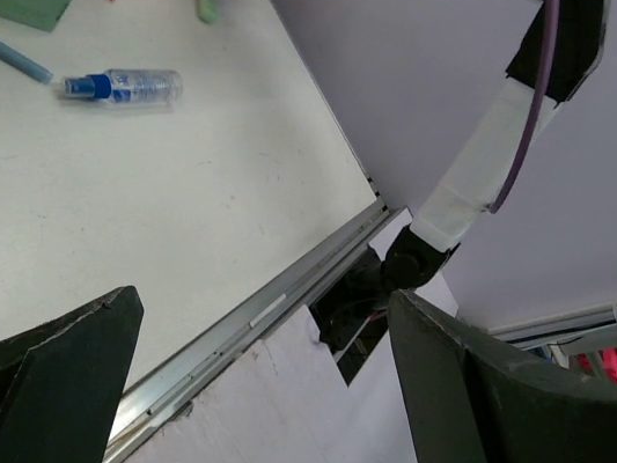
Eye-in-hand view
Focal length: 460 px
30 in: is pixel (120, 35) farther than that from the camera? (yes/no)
no
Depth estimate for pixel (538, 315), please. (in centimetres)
82.9 cm
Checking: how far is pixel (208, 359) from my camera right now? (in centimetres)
43.0 cm
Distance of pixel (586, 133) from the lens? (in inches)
27.7 in
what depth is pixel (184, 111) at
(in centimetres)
52.3 cm
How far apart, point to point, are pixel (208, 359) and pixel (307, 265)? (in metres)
0.209 m
